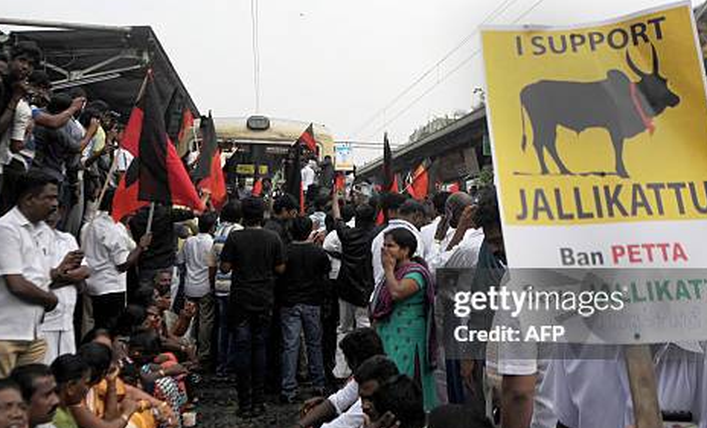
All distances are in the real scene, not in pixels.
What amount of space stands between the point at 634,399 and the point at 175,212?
22.5 ft

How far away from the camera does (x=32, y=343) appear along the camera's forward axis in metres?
3.85

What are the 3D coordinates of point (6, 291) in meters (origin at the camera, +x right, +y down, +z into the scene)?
(-1.93, 0.43, 3.68)

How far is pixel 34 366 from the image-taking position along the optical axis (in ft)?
10.3

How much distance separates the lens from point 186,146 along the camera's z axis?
30.7ft

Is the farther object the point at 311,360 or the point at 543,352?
the point at 311,360

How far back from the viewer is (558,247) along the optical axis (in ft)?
4.98

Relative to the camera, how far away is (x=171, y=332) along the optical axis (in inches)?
286

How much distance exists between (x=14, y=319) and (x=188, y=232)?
5204 mm

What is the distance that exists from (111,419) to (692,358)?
3.31 meters

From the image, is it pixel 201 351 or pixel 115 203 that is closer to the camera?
pixel 115 203

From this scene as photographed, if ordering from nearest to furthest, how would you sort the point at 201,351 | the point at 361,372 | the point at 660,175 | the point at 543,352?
the point at 660,175, the point at 543,352, the point at 361,372, the point at 201,351

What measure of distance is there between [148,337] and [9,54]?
2.92 metres

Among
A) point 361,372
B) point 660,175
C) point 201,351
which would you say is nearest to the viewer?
point 660,175

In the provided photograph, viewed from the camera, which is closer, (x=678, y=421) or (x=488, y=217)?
(x=678, y=421)

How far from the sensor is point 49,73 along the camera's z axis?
8117 millimetres

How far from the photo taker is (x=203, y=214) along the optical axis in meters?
7.71

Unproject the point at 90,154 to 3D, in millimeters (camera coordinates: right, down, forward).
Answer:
(-2952, -666, 7457)

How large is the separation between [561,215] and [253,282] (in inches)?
184

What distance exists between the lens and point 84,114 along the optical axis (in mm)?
7472

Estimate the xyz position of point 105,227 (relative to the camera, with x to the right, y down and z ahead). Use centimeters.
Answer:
(-221, 12, 593)

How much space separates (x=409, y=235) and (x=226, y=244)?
250 centimetres

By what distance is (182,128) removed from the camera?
9.89 m
